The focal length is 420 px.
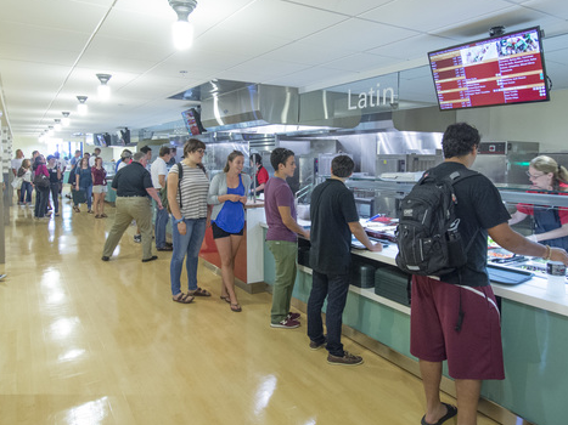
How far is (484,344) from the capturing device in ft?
7.71

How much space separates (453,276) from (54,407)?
2627 millimetres

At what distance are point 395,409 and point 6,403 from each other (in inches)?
100

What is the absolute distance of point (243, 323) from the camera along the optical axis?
163 inches

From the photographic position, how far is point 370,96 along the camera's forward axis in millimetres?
5564

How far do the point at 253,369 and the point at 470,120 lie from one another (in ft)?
17.7

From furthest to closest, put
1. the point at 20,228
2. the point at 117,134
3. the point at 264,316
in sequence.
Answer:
1. the point at 117,134
2. the point at 20,228
3. the point at 264,316

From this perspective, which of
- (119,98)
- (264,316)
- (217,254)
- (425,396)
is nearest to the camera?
(425,396)

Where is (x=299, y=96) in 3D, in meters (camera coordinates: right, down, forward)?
(0.26, -1.93, 6.89)

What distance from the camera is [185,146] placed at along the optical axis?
4.42 metres

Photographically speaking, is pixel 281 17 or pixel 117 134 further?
pixel 117 134

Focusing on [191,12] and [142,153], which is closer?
[191,12]

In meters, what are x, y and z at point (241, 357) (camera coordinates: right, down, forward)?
(-0.34, 1.15, 3.49)

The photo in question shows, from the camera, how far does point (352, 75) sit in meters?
5.77

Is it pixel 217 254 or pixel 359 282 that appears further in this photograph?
pixel 217 254

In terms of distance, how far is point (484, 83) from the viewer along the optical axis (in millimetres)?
3497

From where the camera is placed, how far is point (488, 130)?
671 centimetres

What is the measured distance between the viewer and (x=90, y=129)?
50.8 ft

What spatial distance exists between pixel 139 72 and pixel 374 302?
418cm

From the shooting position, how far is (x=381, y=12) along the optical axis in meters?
3.21

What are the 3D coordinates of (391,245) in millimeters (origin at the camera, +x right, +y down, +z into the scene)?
(902, 271, 3606)

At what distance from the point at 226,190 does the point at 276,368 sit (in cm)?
183

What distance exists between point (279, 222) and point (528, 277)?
6.45ft
